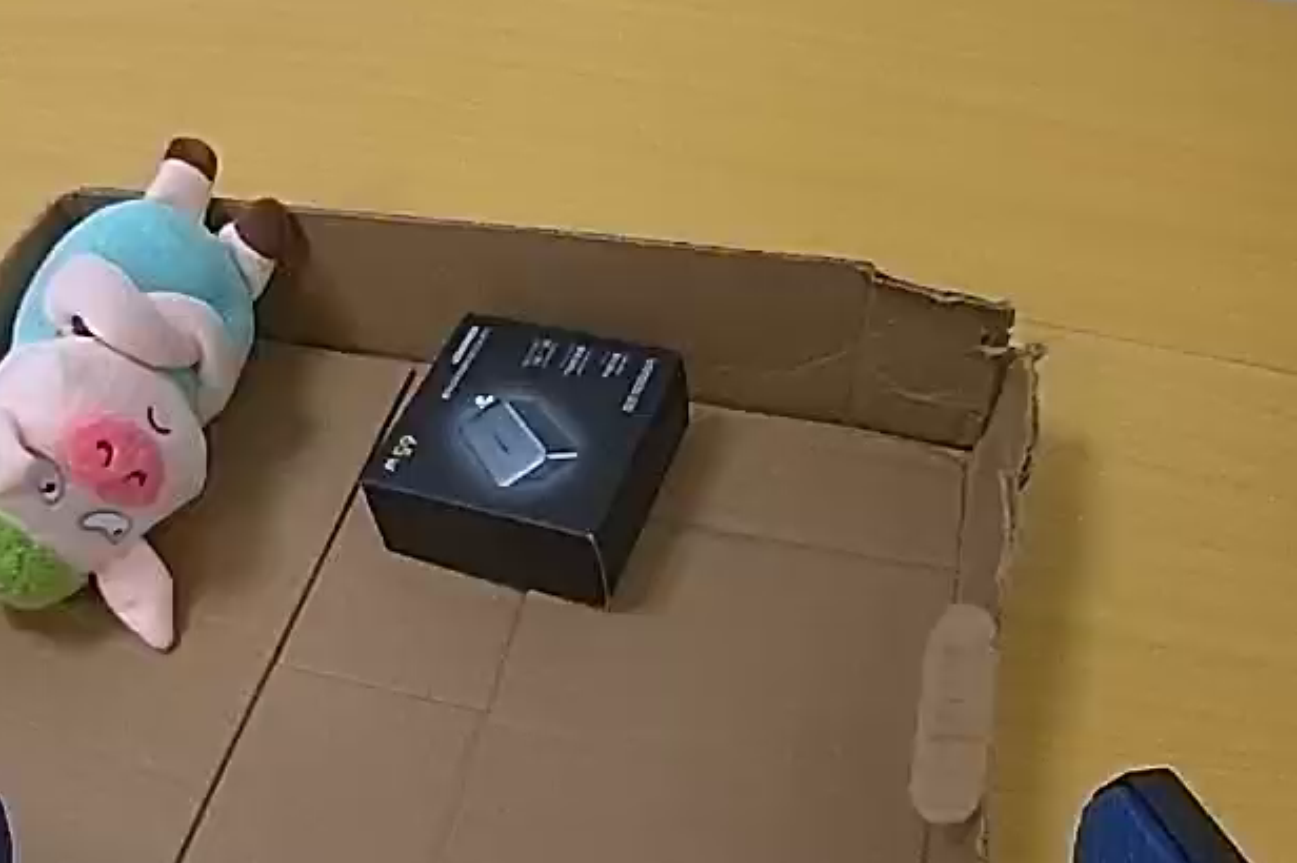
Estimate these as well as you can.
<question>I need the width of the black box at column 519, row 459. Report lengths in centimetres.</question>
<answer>About 10.8 cm across.</answer>
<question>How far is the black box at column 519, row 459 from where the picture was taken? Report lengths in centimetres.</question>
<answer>49.7 cm, roughly.</answer>
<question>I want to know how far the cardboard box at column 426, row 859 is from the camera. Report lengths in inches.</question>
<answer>17.3 in, roughly.</answer>
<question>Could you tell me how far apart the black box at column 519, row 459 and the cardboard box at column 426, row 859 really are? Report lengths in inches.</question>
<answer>Looks like 6.1 in.</answer>
